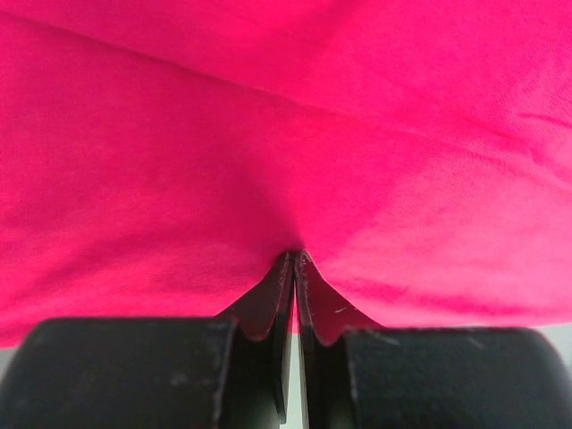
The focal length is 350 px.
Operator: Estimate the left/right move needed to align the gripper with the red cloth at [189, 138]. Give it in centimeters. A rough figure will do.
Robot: Roughly 3 cm left.
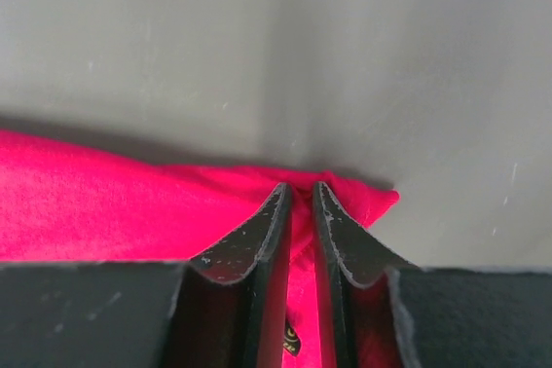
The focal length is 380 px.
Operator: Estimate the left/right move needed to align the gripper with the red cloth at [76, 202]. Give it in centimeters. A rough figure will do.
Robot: Roughly 9 cm left.
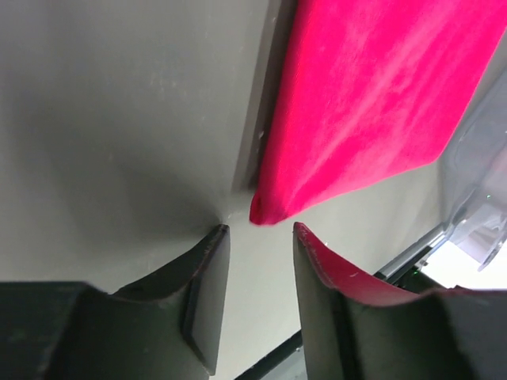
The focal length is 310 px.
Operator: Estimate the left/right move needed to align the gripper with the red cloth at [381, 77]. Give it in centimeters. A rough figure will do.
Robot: Roughly 6 cm right.
